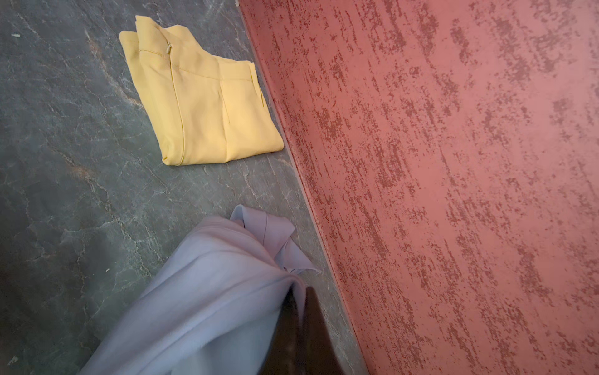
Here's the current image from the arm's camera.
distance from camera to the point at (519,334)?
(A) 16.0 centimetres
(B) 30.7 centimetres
B
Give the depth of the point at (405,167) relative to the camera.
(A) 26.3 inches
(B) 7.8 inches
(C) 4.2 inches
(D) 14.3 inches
D
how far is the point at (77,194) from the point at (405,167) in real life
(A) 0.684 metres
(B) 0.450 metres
B
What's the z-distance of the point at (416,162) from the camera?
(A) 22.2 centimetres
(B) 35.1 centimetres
B
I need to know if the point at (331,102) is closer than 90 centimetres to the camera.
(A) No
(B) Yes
B
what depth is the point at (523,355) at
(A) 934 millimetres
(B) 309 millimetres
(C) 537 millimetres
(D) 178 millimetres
B
